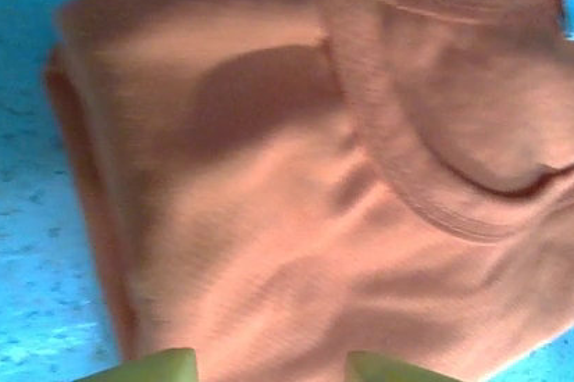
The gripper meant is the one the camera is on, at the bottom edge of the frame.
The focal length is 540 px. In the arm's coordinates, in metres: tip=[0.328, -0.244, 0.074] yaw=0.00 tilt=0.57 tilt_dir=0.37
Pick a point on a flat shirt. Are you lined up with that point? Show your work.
Flat shirt: at (346, 196)
Spot straight below the gripper: (208, 315)
Error right in the image ≈ 0.033 m
Error up in the image ≈ 0.023 m
Image right, in the arm's axes = (cos(yaw), sin(yaw)) = (cos(0.00), sin(0.00)) = (1.000, 0.000)
Image up, in the arm's axes = (-sin(yaw), cos(yaw)) = (0.000, 1.000)
Move = error right × image right + error up × image up = 0.033 × (1.000, 0.000) + 0.023 × (0.000, 1.000) = (0.033, 0.023) m
New position = tip + move = (0.328, -0.244) + (0.033, 0.023) = (0.361, -0.221) m
Length of the move = √(0.033² + 0.023²) = 0.040 m
Lined up (within 0.02 m)? 0.040 ≥ 0.02, so no
